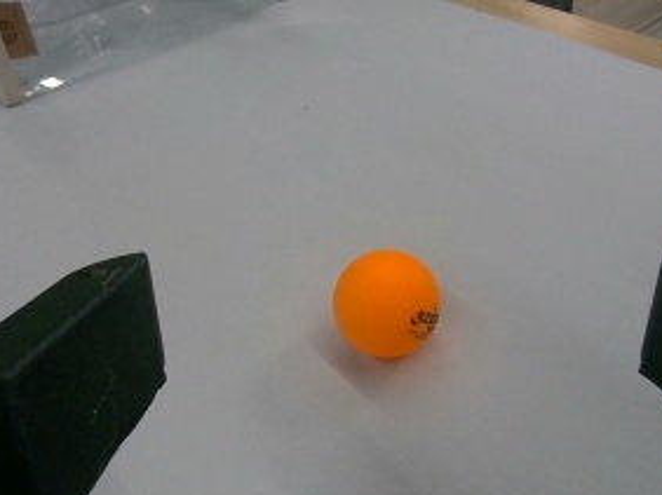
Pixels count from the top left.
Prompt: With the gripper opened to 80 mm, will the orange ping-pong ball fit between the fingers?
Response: Yes

